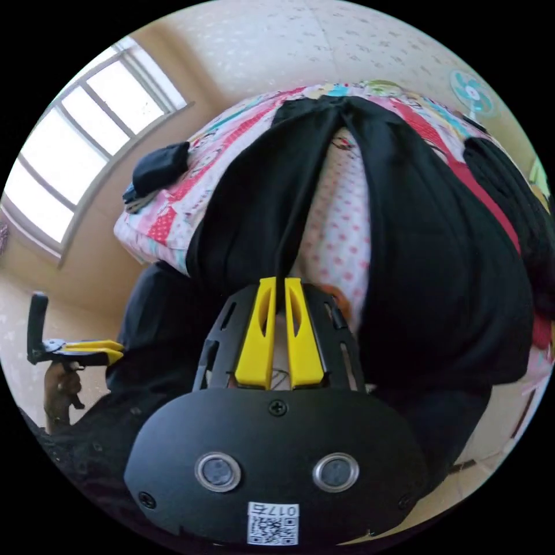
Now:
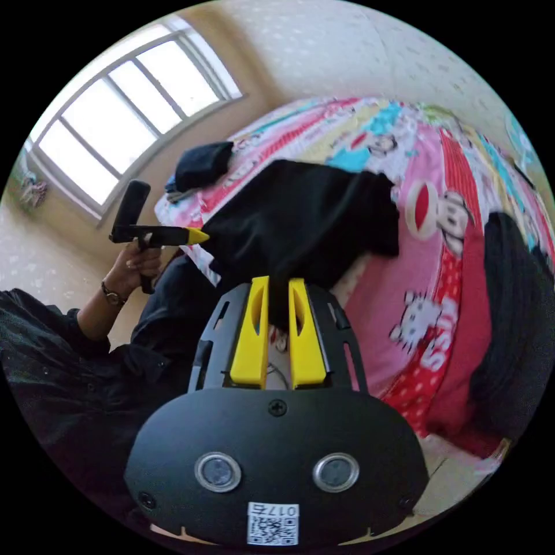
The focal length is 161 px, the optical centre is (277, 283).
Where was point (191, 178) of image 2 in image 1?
[152, 179]
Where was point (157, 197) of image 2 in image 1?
[114, 219]
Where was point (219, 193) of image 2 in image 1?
[187, 183]
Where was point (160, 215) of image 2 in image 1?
[120, 233]
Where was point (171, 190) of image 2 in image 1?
[130, 199]
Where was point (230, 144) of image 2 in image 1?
[187, 144]
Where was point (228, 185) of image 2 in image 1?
[194, 175]
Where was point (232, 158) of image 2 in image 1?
[190, 156]
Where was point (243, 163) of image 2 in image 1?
[204, 156]
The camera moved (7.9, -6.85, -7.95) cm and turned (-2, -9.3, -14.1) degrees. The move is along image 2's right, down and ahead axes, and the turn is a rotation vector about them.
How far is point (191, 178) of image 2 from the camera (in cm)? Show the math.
Match in image 1: (152, 179)
Lens distortion: too large to triangulate
Depth: about 60.9 cm
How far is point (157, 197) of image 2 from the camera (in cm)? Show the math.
Match in image 1: (114, 219)
Lens distortion: too large to triangulate
Depth: about 124.2 cm
